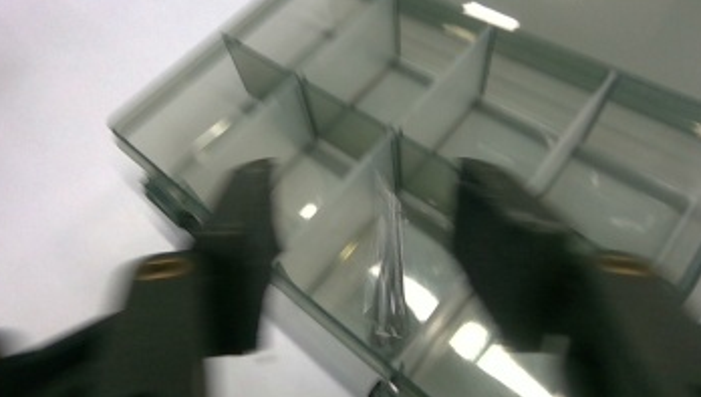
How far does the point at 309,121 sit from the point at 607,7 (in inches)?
6.46

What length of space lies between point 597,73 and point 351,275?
116 mm

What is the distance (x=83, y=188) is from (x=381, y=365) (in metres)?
0.179

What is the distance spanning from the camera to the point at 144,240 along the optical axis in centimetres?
19.4

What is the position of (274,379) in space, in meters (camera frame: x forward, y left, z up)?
(0.157, 0.028, -0.066)

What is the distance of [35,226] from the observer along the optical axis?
206mm

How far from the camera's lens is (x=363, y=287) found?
16.9cm

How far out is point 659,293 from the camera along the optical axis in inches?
2.73

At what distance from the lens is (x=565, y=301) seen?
0.078m

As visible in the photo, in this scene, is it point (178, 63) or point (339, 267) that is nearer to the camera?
point (339, 267)

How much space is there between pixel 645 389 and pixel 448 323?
4.17 inches

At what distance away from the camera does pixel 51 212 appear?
0.209 m

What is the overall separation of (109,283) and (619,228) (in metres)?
0.210

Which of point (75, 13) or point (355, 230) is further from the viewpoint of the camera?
point (75, 13)

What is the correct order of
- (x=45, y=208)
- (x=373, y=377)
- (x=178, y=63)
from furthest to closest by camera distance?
(x=178, y=63) → (x=45, y=208) → (x=373, y=377)

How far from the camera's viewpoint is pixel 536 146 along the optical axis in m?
0.193

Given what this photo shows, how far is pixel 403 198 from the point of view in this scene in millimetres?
187

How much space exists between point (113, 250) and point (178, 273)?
15.1 cm

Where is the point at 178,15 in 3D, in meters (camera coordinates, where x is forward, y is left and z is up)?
(0.277, 0.111, 0.118)

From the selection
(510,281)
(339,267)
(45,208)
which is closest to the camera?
(510,281)

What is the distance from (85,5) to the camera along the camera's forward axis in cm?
30.0

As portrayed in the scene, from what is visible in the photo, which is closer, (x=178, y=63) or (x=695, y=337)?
(x=695, y=337)

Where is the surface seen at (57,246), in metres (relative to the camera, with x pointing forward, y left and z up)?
(0.199, 0.138, -0.023)
